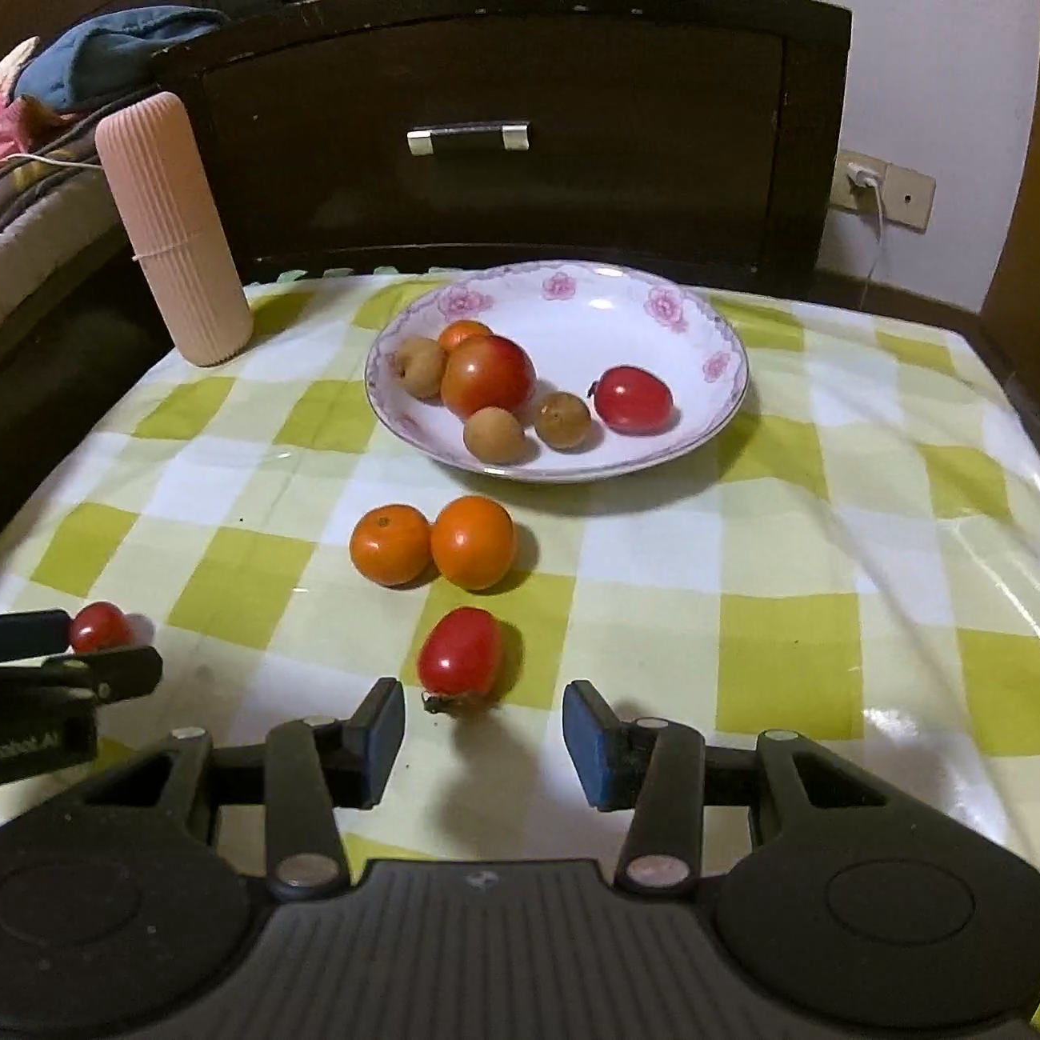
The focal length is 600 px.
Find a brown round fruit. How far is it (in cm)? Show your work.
Position in the image: (562, 417)
Endpoints: (549, 446), (575, 395)
Span in the image = sqrt((575 - 549)^2 + (446 - 395)^2) = 57 px
Real span: about 2.5 cm
Depth = focal length * real span / span in the image = 600 * 2.5 / 57 = 26.3 cm
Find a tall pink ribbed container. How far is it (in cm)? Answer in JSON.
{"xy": [145, 142], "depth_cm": 23.3}
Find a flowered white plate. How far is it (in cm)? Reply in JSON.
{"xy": [585, 319], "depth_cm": 32.2}
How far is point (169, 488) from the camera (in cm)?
28.9
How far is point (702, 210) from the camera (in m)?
0.378
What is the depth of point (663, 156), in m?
0.352
